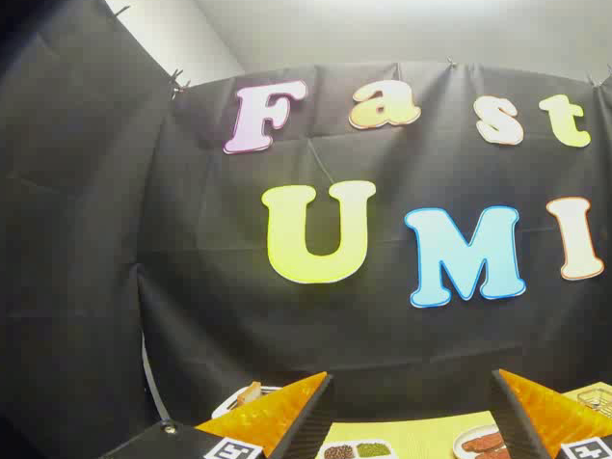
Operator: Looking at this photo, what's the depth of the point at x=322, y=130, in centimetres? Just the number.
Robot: 97.6
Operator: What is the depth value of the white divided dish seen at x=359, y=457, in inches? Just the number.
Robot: 17.2
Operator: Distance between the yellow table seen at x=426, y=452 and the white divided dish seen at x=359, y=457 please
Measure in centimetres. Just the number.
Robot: 13.2
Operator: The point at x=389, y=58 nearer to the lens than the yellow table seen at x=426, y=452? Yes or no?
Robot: no
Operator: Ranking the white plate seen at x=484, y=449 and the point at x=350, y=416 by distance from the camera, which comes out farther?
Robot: point at x=350, y=416
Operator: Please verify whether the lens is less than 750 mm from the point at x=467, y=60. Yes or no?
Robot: no
